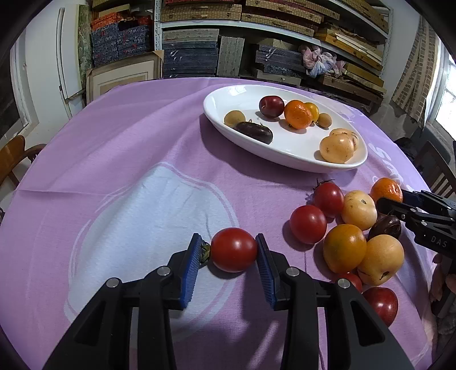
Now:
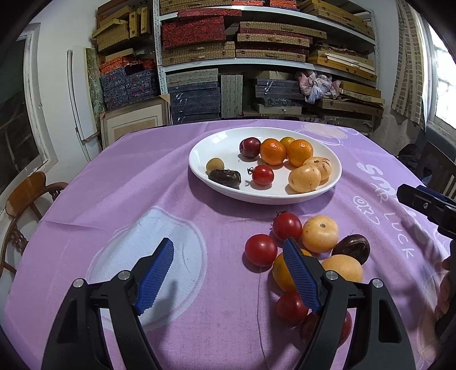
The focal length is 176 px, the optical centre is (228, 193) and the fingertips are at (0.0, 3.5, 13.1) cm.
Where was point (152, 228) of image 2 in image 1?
[160, 192]
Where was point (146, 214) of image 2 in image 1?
[151, 173]
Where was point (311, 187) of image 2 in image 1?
[345, 159]
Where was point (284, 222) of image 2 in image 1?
[328, 193]
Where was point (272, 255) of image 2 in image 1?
[323, 231]
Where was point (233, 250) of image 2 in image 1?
[271, 222]
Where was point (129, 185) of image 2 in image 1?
[123, 138]
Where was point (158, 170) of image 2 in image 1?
[160, 120]
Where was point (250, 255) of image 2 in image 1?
[296, 230]
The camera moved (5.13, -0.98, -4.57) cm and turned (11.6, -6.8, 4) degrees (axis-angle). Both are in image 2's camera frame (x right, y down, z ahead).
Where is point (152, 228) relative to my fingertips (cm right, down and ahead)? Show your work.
In image 1: (160, 192)
Lens distortion: too large to triangulate
Estimated depth: about 19.6 cm
Right of the camera: about -9.3 cm
Down from the camera: about 4.2 cm
Offset = (right, down, depth) - fingertips = (-9.3, 4.2, 19.6) - (0.0, 3.5, 13.1) = (-9.3, 0.7, 6.5) cm
Between the fingers? no
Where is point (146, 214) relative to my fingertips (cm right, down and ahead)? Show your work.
In image 1: (151, 173)
Lens distortion: too large to triangulate
Estimated depth: about 20.2 cm
Right of the camera: about -10.4 cm
Down from the camera: about 2.6 cm
Offset = (right, down, depth) - fingertips = (-10.4, 2.6, 20.2) - (0.0, 3.5, 13.1) = (-10.4, -0.9, 7.1) cm
Between the fingers? no
